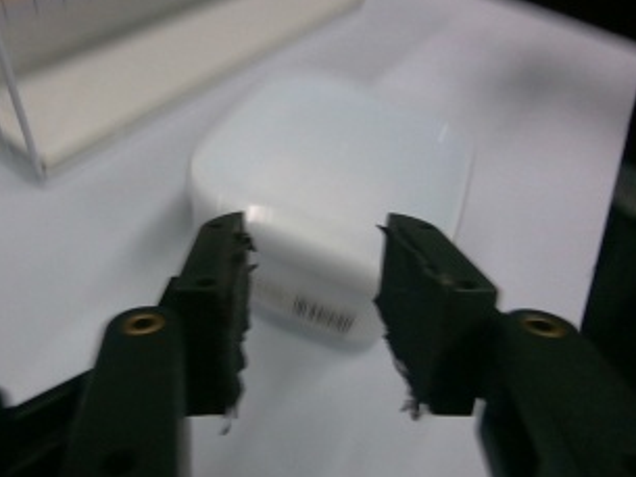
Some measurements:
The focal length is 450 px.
- the depth at the surface at (x=272, y=305)?
- Depth: 0.197 m.
- Which is nearer in depth, the surface at (x=472, y=463) or the surface at (x=26, y=94)?
- Going with the surface at (x=472, y=463).
- Find how much deeper the surface at (x=422, y=132) is than the surface at (x=207, y=155) in this image.
- The surface at (x=422, y=132) sits 0.039 m further back.
- The surface at (x=255, y=355): less than 0.3 m from camera?
- Yes.
- Please report the distance between the lens and the surface at (x=226, y=55).
- 0.353 m.
